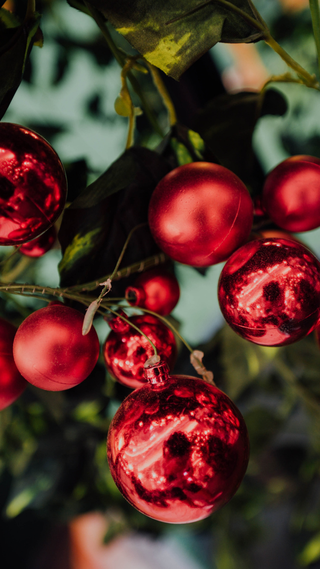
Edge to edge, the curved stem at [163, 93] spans 0.4 cm.
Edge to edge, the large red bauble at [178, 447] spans 6.1 cm.
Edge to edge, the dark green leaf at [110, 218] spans 4.9 cm.
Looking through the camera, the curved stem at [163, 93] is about 22.9 cm away.
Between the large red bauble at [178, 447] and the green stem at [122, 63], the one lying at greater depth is the green stem.
